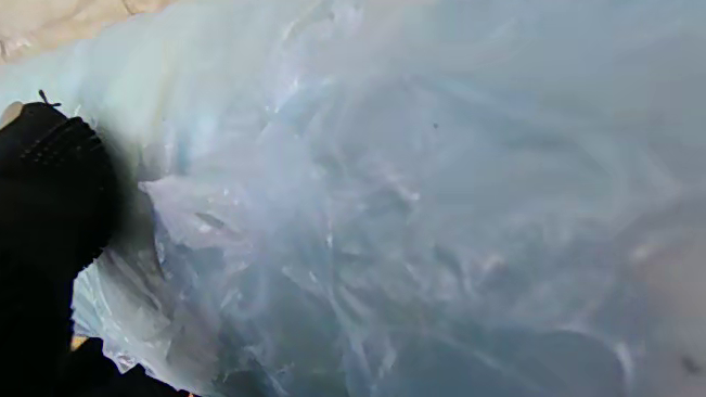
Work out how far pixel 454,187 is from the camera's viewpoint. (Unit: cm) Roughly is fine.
about 8 centimeters
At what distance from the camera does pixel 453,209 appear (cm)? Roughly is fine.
about 8 centimeters
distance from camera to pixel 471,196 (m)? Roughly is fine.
about 0.08 meters
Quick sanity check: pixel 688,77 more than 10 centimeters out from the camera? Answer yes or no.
no
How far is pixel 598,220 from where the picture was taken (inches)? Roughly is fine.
about 3 inches
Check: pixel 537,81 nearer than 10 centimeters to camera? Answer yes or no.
yes
